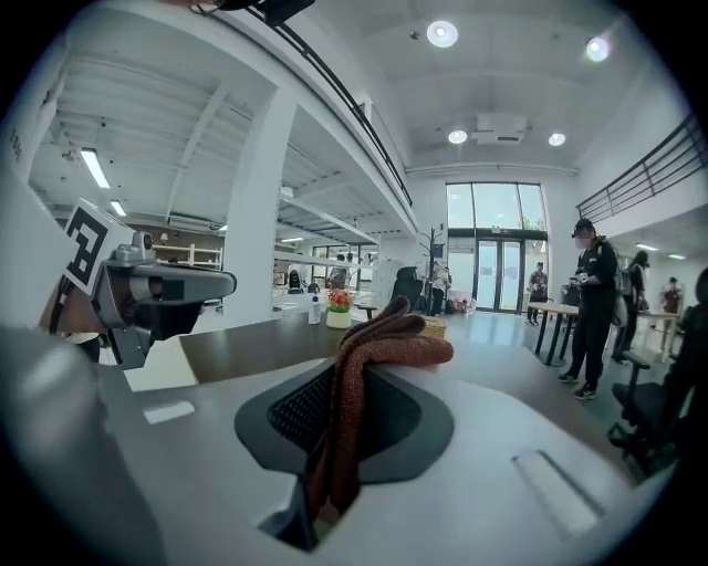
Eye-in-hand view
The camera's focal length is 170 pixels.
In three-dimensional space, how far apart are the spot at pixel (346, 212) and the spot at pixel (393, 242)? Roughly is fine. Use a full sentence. The distance from the spot at pixel (346, 212) to the spot at pixel (393, 242) is 2.1 meters.
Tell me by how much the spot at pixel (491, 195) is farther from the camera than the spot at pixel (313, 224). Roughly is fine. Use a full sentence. From the camera, the spot at pixel (491, 195) is more distant than the spot at pixel (313, 224) by 2.2 meters.
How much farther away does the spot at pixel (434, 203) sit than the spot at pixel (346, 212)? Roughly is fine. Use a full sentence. The distance from the camera to the spot at pixel (434, 203) exceeds that to the spot at pixel (346, 212) by 0.8 meters.
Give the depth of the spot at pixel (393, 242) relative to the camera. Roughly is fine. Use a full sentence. The spot at pixel (393, 242) appears at a camera distance of 5.5 meters.
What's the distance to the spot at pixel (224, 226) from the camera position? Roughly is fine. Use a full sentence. Looking through the camera, the spot at pixel (224, 226) is about 4.2 meters away.
